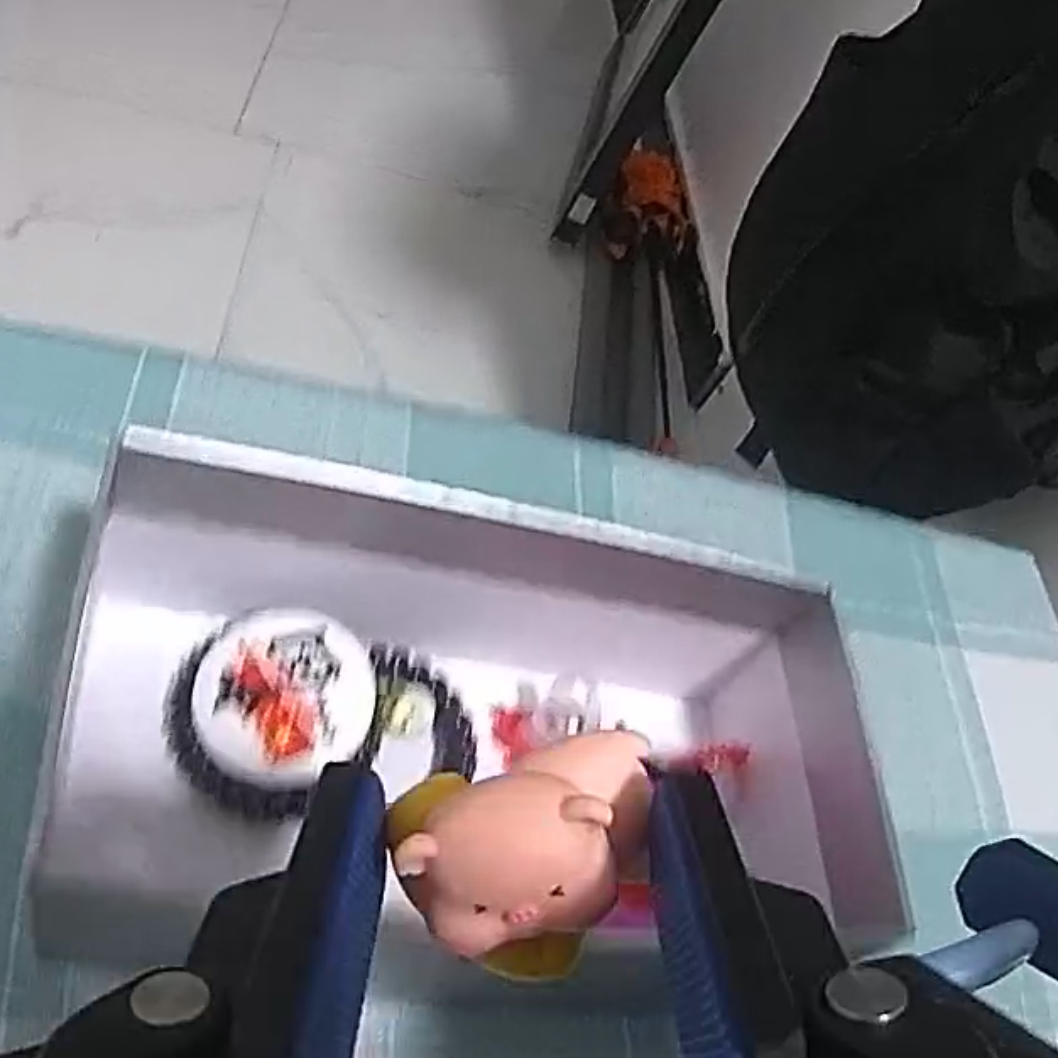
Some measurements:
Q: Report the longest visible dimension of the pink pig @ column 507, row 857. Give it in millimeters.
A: 29 mm
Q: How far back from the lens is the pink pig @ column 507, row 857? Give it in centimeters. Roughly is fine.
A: 11 cm
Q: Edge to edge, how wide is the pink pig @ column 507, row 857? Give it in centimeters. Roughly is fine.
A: 2 cm
